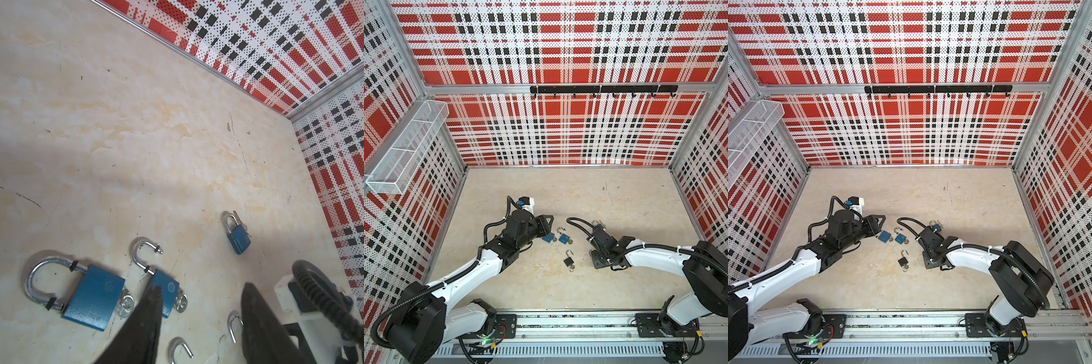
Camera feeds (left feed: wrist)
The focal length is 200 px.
(1) In a straight line, how far is the small blue padlock at (x=238, y=239) from the fingertips? Answer in a sentence.
Solution: Measured at the fingertips, my distance to the small blue padlock at (x=238, y=239) is 25.8 centimetres.
(2) gripper to the large blue padlock at (x=95, y=293): go left or go right? Answer in a sentence.
Solution: To reach the large blue padlock at (x=95, y=293), the hand has to go left.
(3) I'd like the distance from the camera to the large blue padlock at (x=95, y=293). Answer in a sentence.
Solution: The camera is separated from the large blue padlock at (x=95, y=293) by 19.1 centimetres.
